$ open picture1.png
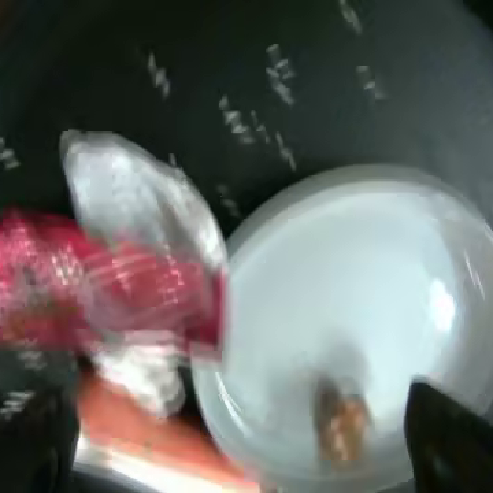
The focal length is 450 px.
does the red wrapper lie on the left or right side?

Left.

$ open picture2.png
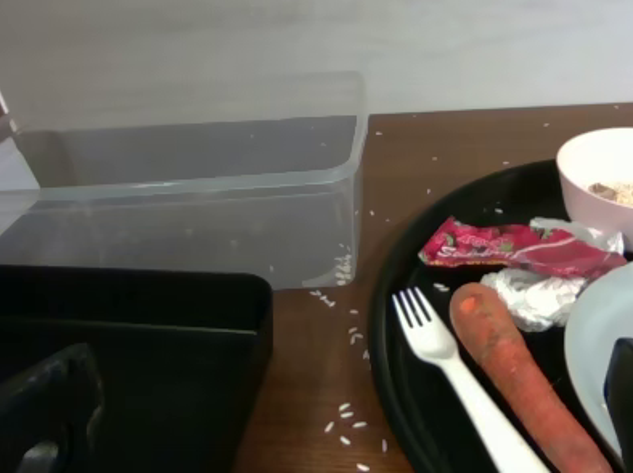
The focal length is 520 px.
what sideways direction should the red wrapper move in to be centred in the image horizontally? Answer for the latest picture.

Left.

